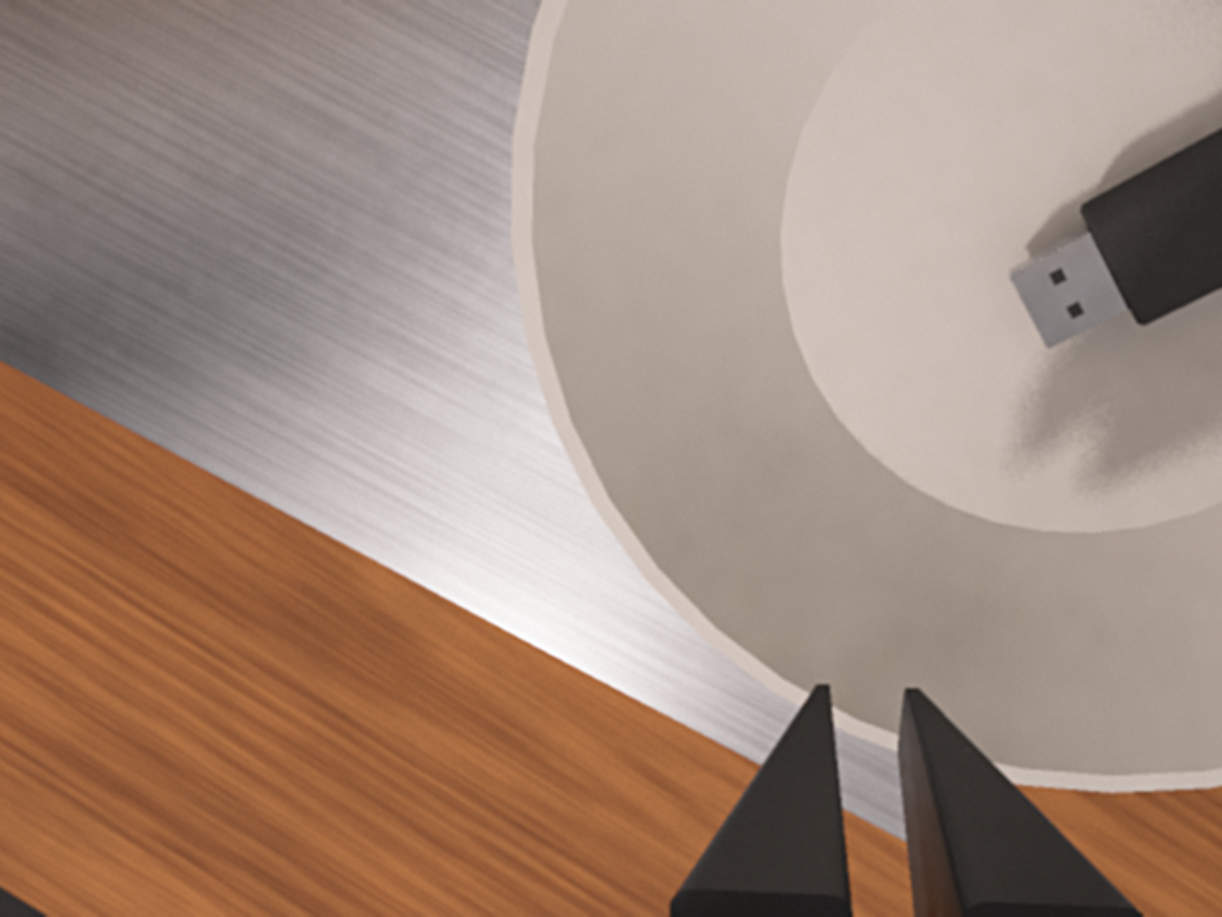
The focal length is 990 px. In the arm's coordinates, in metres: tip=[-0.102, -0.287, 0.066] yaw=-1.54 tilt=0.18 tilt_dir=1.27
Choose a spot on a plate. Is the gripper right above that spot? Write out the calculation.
Plate: pixel (1108, 476)
Spot straight below the gripper: (872, 667)
Gap right in the picture ≈ 0.033 m
Gap up in the picture ≈ 0.030 m
Picture right, in the arm's axes = (cos(yaw), sin(yaw)) = (cos(-1.54), sin(-1.54)) = (0.031, -1.000)
Picture up, in the arm's axes = (-sin(yaw), cos(yaw)) = (1.000, 0.031)
Move = gap right * picture right + gap up * picture up = 0.033 * (0.031, -1.000) + 0.030 * (1.000, 0.031) = (0.031, -0.032) m
Goal = tip + move = (-0.102, -0.287) + (0.031, -0.032) = (-0.071, -0.319) m
Distance to move = sqrt(0.031^2 + (-0.032)^2) = 0.045 m
Lined up (within 0.02 m)? 0.045 >= 0.02, so no
